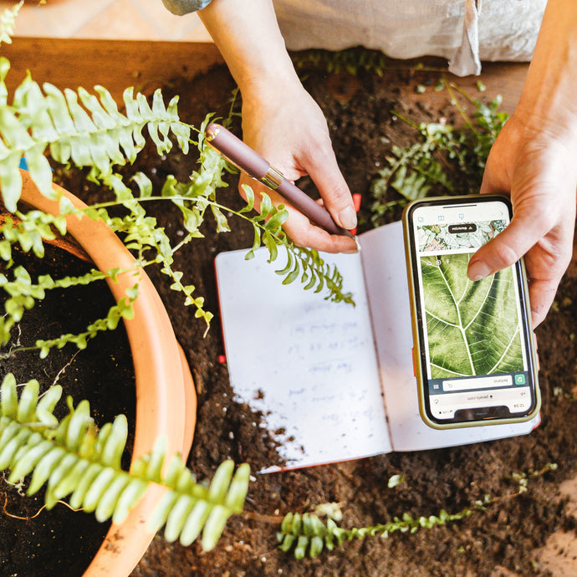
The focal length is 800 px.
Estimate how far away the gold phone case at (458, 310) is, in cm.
56.8
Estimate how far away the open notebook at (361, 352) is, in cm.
63.3
